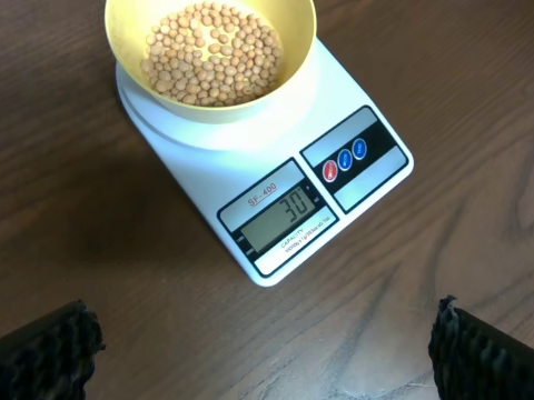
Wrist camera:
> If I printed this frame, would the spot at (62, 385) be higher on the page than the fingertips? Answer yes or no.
no
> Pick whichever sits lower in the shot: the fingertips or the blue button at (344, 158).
the fingertips
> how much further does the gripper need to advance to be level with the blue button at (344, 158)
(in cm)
about 17.7 centimetres
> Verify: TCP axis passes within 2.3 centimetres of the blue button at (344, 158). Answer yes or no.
no
